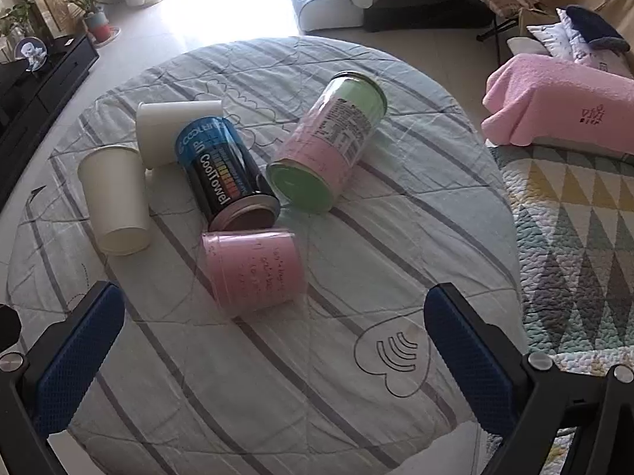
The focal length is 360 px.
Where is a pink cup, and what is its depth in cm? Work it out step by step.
Position in the image: (253, 270)
Edges: (209, 277), (299, 259)
Size in pixels = √((299 - 209)² + (277 - 259)²) = 92 px
Real size ≈ 6.5 cm
Distance = focal length × real size / size in pixels = 360 × 6.5 / 92 = 25.4 cm
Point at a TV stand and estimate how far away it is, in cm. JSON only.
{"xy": [16, 109], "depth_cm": 142.5}
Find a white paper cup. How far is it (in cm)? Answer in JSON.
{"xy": [110, 175], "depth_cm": 31.0}
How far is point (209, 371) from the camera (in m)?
0.253
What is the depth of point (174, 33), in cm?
200.3
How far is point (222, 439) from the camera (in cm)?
21.8
